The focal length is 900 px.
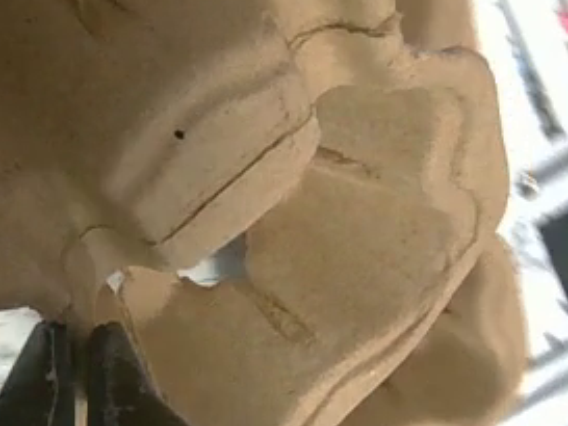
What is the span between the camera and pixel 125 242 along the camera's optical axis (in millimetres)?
134

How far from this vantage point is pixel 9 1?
0.13 meters

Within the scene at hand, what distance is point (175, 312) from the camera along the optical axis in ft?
0.57

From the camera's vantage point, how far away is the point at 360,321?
0.577ft

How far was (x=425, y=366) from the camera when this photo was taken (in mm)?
384

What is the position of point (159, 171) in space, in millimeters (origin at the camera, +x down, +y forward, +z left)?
(-6, 131, 18)

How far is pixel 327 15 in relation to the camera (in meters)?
0.14

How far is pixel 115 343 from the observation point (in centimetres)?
12.5

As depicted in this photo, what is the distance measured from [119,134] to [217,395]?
0.07m

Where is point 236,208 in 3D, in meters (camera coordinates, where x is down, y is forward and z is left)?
(-0.001, 0.140, 0.008)

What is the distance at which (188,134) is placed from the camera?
5.16 inches

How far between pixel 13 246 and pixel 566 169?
379 mm

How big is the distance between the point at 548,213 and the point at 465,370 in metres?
0.12

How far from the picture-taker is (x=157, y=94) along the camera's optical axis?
0.13 metres

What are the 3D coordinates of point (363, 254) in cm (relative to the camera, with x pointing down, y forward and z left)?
(0.8, 17.3, -1.4)

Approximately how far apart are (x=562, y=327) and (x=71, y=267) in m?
0.38
